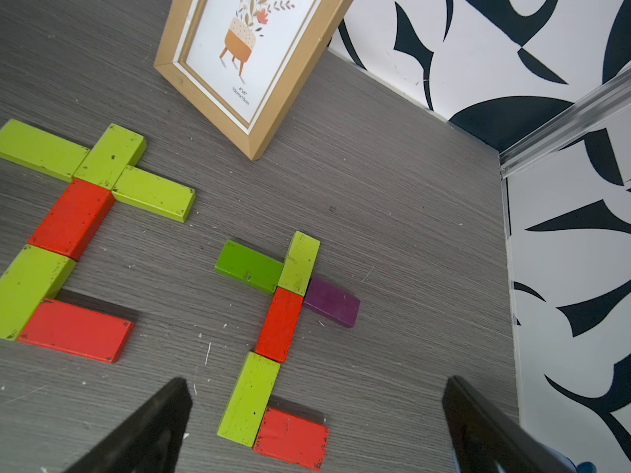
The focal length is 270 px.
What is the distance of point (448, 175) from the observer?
421 millimetres

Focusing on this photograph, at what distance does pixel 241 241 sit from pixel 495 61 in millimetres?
454

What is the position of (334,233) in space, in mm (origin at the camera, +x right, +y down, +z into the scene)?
(22, -4, 311)

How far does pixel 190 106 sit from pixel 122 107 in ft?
0.21

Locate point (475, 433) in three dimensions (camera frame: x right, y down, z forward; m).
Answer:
(0.047, 0.054, 0.075)

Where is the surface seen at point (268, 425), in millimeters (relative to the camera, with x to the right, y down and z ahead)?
(-38, 145, 217)

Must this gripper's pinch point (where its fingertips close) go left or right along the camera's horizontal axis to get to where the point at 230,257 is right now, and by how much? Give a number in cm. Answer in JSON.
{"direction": "left", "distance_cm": 8.2}

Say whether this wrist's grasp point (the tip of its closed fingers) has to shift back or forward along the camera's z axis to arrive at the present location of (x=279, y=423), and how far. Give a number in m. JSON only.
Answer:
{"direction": "forward", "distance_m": 0.125}

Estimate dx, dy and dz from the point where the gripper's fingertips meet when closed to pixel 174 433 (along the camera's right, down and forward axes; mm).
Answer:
(-48, 7, -10)

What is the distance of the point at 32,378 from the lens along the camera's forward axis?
7.66 inches

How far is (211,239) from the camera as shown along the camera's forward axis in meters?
0.26

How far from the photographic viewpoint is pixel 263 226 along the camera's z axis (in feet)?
0.93

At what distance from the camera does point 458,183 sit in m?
0.42

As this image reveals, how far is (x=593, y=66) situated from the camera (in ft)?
1.22

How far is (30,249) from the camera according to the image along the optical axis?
20.2cm

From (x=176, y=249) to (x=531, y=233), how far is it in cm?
53.2

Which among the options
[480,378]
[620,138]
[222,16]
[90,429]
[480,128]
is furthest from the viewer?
[480,128]

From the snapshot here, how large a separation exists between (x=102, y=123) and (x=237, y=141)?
130 mm

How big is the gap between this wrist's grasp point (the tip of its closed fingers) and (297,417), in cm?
16.2

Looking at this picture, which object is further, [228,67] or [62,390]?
[228,67]

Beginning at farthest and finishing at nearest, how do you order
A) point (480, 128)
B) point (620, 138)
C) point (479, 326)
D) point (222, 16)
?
point (480, 128)
point (620, 138)
point (479, 326)
point (222, 16)

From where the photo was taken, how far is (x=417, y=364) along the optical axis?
28.9 centimetres

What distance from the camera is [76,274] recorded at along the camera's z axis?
0.721 ft

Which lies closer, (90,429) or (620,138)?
(90,429)

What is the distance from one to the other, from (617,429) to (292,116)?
510mm

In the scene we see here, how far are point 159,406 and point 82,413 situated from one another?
0.610 feet

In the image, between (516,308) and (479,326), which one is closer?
(479,326)
